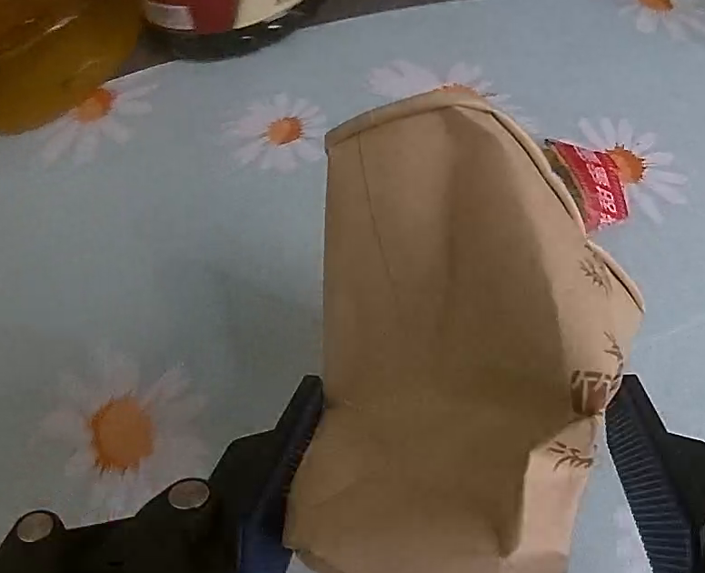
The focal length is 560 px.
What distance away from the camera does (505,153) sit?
79mm

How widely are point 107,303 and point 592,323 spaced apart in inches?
7.17

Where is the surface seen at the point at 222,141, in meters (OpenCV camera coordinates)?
(-0.057, -0.059, 0.227)

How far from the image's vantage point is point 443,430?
0.081 m

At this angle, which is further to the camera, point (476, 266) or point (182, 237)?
point (182, 237)

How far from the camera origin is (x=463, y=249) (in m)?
0.083

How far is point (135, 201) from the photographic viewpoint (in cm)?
21.8

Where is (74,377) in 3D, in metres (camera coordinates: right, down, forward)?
(-0.105, 0.034, 0.190)

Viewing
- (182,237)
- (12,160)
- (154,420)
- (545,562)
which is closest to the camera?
(545,562)

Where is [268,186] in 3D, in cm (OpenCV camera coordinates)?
(-3.4, -3.8, 21.6)

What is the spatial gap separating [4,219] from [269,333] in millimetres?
142

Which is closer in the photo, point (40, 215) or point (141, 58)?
point (40, 215)

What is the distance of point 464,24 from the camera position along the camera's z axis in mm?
248

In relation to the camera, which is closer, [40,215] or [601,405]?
[601,405]

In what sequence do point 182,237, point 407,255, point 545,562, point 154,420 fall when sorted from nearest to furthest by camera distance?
1. point 545,562
2. point 407,255
3. point 154,420
4. point 182,237

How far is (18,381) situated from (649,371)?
23.5 centimetres

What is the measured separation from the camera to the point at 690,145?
0.698 feet

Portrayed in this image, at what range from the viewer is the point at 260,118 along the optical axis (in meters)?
0.231

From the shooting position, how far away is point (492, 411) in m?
0.077

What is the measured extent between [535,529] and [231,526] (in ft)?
0.140

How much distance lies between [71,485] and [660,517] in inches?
7.21

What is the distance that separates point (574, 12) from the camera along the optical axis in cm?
25.1
